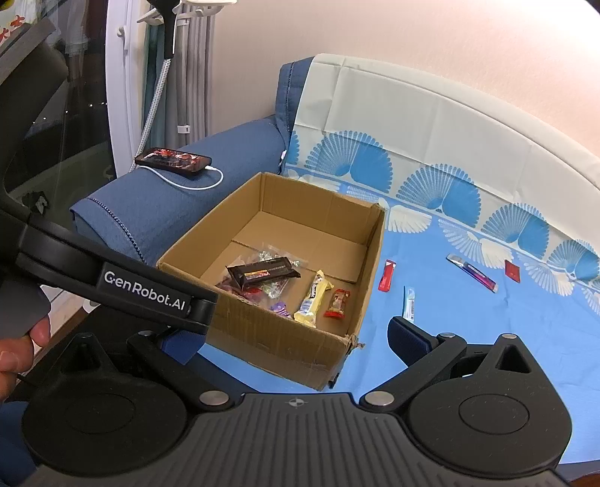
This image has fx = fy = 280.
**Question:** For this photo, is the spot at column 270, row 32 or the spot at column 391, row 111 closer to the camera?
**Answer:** The spot at column 391, row 111

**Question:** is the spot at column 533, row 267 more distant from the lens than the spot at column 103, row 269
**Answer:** Yes

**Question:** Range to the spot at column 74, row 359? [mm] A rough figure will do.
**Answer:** Around 65 mm

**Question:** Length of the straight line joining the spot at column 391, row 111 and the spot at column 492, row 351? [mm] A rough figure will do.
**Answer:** Around 798 mm

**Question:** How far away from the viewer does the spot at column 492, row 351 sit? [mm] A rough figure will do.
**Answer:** Around 71 mm

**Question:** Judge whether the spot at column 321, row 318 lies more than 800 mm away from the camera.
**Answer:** No

